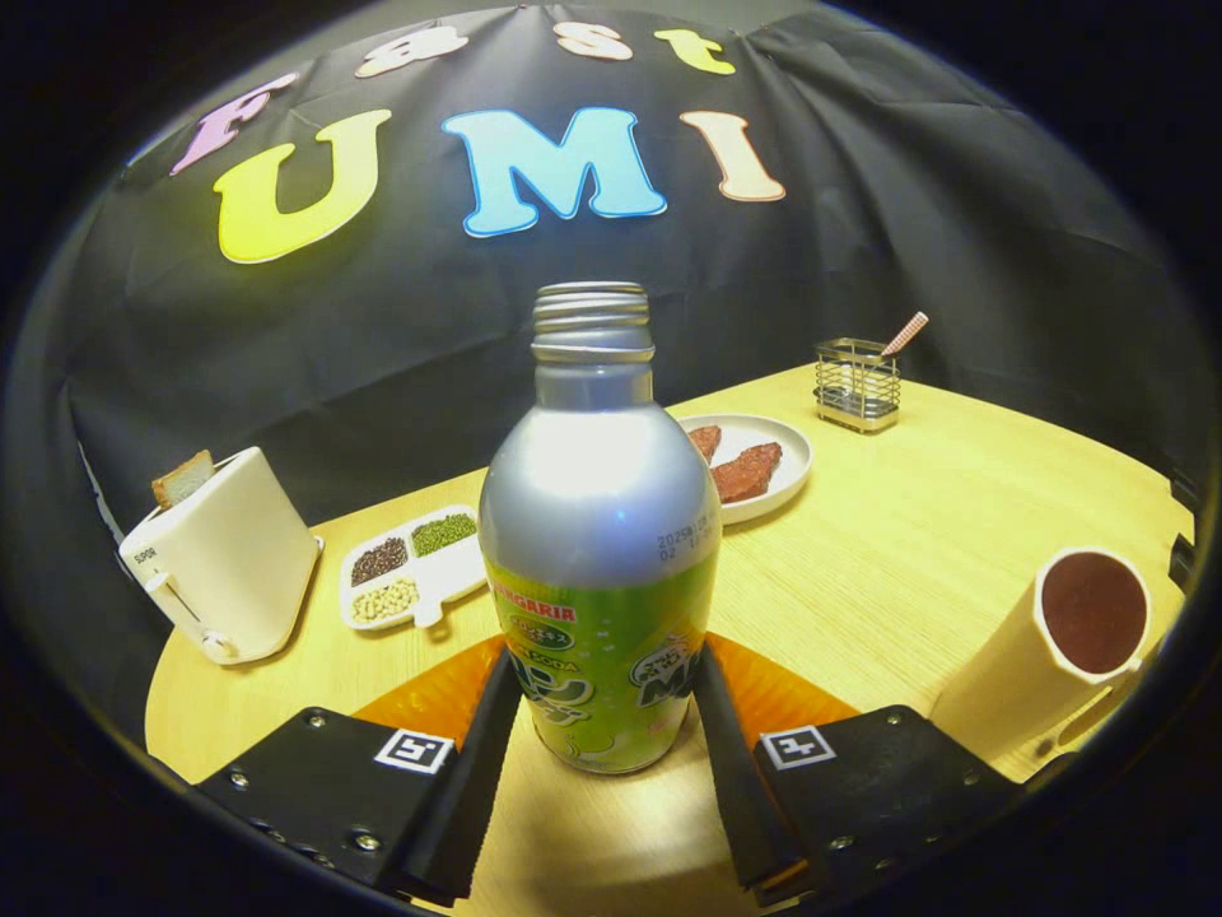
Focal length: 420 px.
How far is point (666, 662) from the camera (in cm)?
10.2
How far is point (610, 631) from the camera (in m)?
0.090
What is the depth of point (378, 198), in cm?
39.3
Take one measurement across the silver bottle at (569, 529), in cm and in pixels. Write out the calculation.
Actual span ≈ 5.7 cm
Endpoints: (480, 533), (722, 523)
Apparent span = √((722 − 480)² + (533 − 523)²) = 242 px
